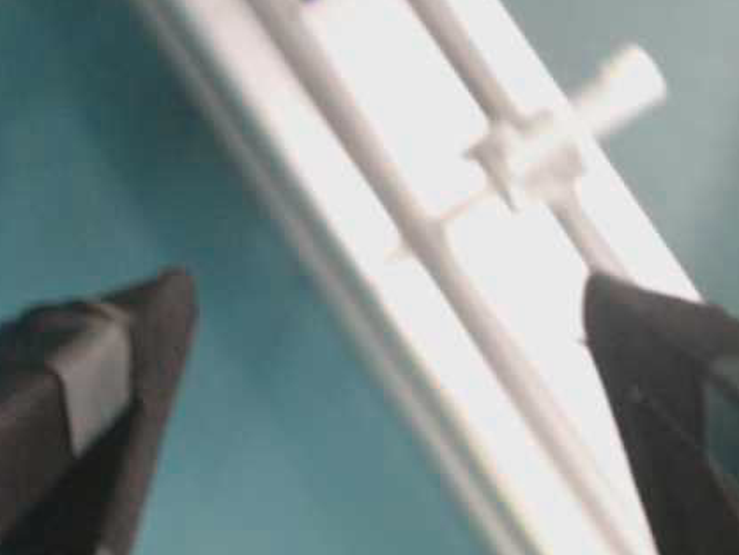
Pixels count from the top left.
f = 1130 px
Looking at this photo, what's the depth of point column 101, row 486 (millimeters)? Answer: Approximately 133mm.
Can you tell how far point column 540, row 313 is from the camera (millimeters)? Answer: Approximately 218mm.
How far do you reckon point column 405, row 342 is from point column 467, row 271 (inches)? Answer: Approximately 0.7in.
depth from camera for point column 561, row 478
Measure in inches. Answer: Approximately 8.3in.
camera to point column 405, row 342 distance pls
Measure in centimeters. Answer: Approximately 21.2cm.
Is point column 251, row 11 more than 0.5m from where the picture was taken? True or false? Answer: False.
